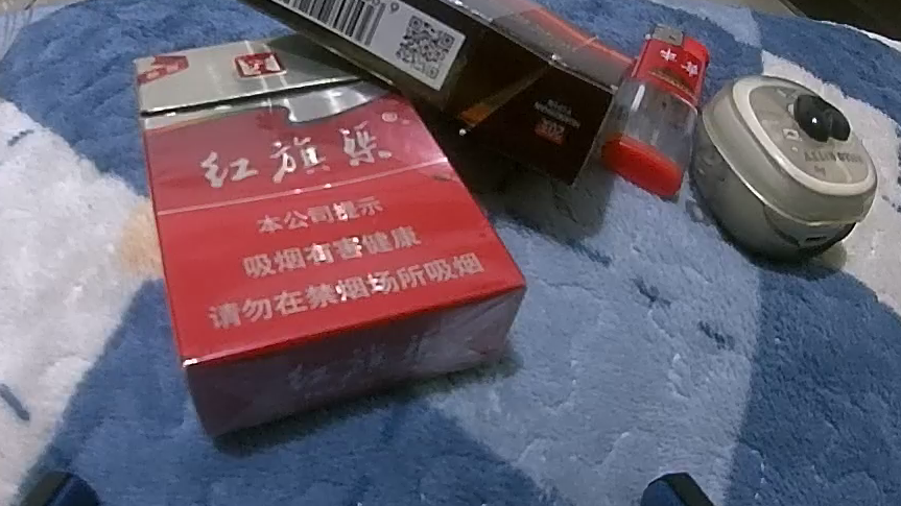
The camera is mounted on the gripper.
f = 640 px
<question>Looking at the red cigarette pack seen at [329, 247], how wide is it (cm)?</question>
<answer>Looks like 5.6 cm.</answer>
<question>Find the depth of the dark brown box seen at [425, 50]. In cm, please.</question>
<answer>The depth is 12.6 cm.</answer>
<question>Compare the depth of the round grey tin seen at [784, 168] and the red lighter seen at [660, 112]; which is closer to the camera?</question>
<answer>The round grey tin.</answer>
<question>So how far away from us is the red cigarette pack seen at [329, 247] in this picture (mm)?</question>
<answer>The red cigarette pack seen at [329, 247] sits about 107 mm away.</answer>
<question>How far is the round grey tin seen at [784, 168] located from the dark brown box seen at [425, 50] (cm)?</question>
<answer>Straight line: 8.7 cm.</answer>
